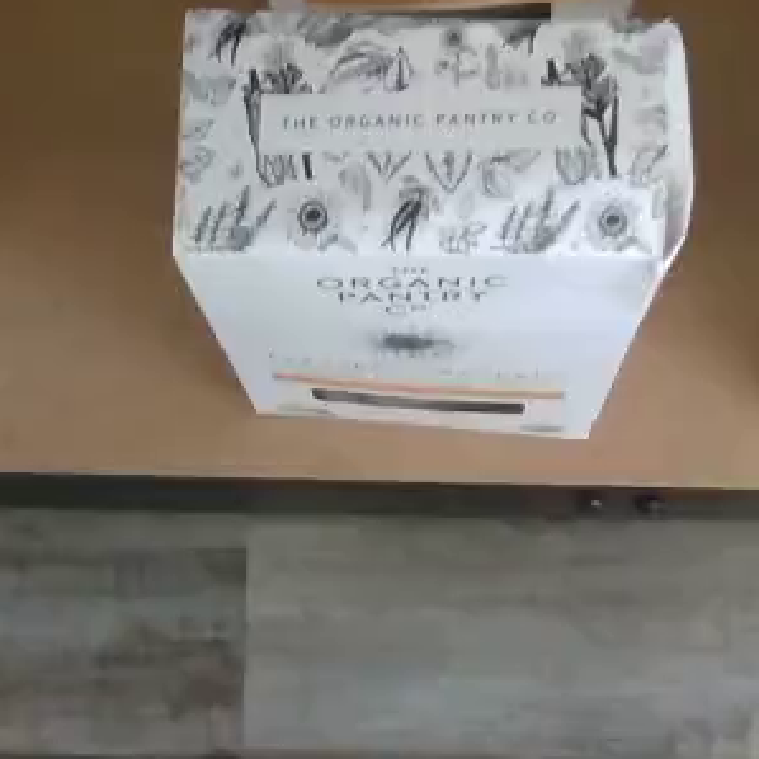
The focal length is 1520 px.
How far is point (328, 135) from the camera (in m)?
0.374
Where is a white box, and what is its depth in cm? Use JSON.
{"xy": [430, 224], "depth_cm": 37.0}
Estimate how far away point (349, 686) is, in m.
0.613
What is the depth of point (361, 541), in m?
0.621
